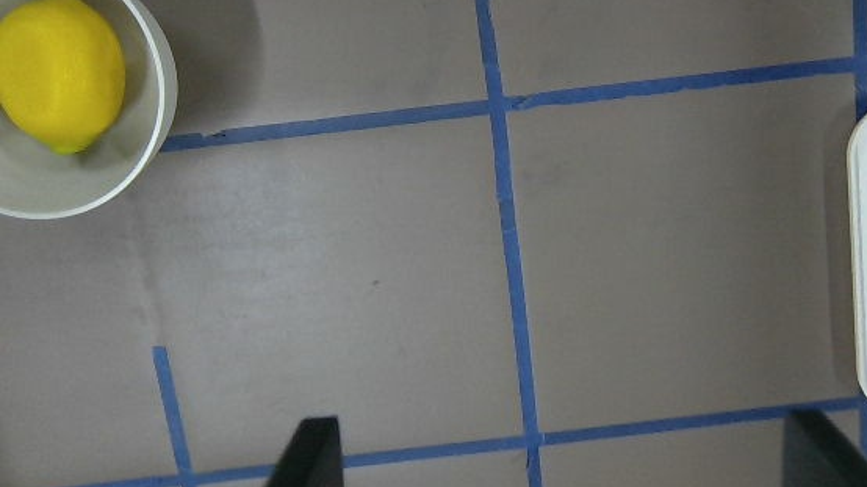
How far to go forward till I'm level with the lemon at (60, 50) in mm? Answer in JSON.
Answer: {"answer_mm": 253}
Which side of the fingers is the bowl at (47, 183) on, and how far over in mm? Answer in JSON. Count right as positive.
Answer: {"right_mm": -286}
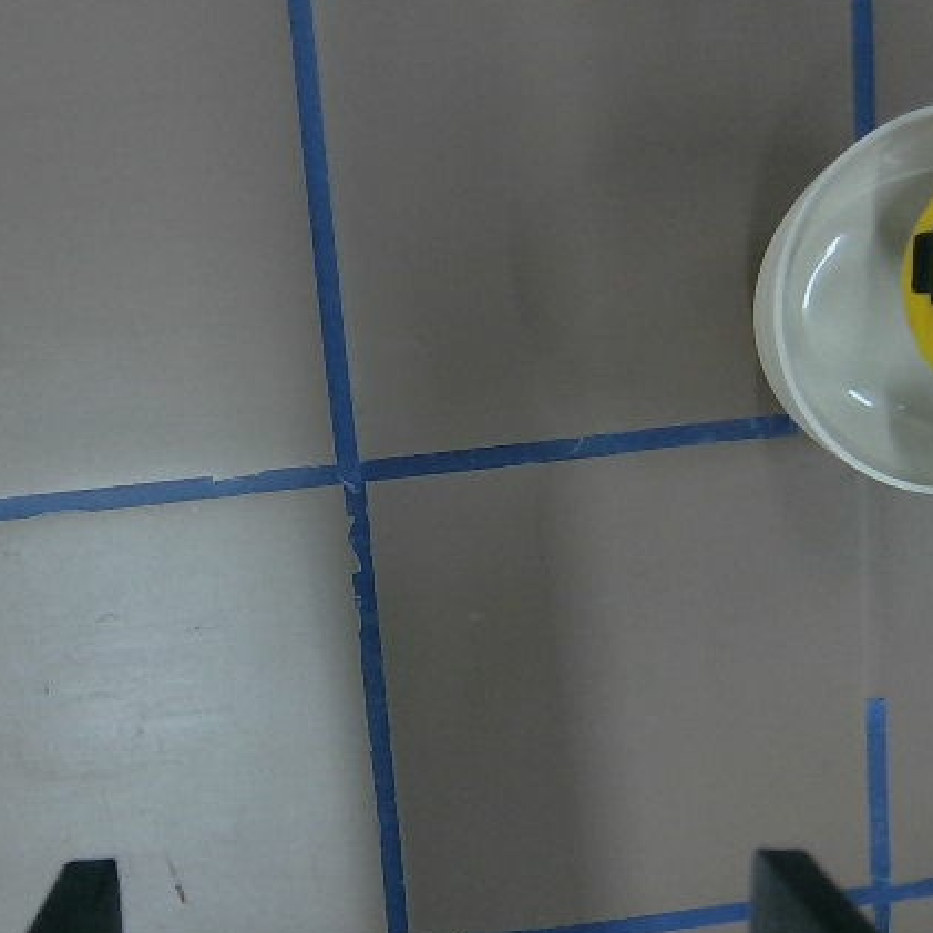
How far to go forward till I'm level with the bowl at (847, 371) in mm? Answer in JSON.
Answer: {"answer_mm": 316}
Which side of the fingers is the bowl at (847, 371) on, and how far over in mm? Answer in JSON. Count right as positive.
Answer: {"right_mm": 210}
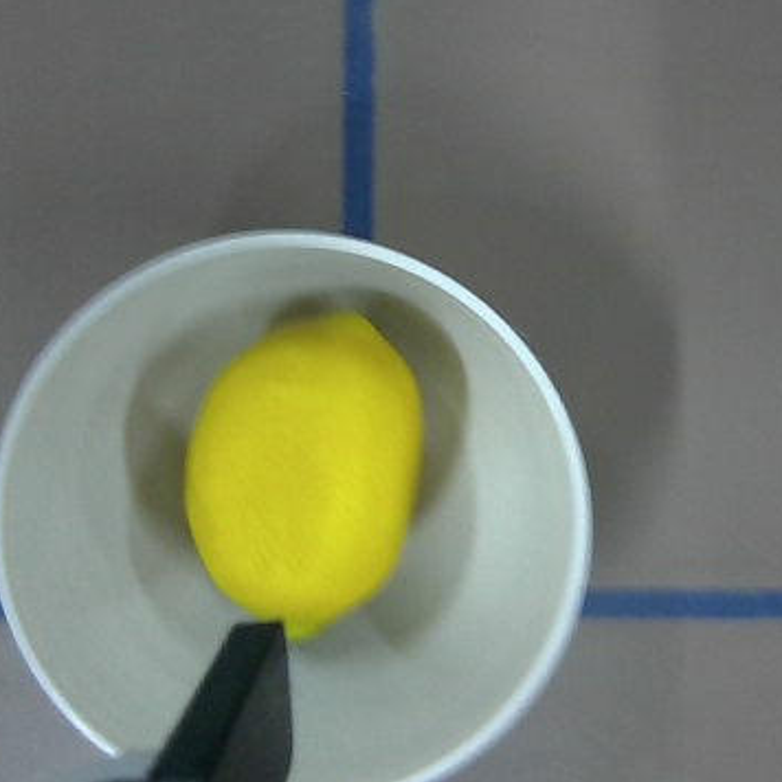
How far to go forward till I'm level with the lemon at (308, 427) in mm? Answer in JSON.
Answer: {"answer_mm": 109}
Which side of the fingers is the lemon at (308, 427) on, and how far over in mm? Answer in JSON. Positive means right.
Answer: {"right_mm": -67}
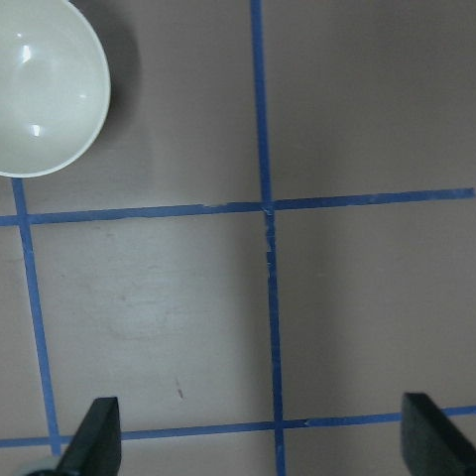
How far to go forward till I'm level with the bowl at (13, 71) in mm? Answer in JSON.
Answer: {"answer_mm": 277}
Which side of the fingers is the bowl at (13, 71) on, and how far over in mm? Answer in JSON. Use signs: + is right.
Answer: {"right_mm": -204}
